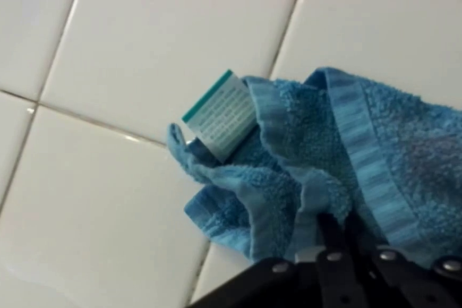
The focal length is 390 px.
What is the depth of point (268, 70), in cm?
19.0
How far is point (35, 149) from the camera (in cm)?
20.4
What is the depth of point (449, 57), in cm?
18.0
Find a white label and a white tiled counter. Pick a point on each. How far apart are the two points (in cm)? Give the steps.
White label: at (224, 117), depth ≈ 17.2 cm
White tiled counter: at (99, 222), depth ≈ 19.8 cm
Gap in the image plane ≈ 8.3 cm
Depth gap = 19.8 - 17.2 = 2.6 cm
Straight-line distance = √(gap in the image plane² + depth gap²) = √(8.3² + 2.6²) = 8.7 cm
